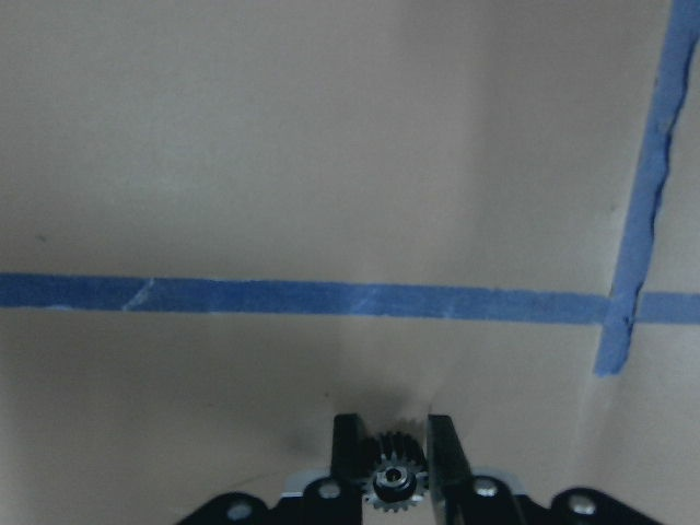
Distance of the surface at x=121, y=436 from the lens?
17.0 centimetres
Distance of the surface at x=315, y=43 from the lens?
13.5 centimetres
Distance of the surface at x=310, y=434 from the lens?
17.5 centimetres
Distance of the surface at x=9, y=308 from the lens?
15.4 centimetres
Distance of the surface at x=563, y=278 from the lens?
16.1 centimetres
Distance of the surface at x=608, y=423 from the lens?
17.9 centimetres
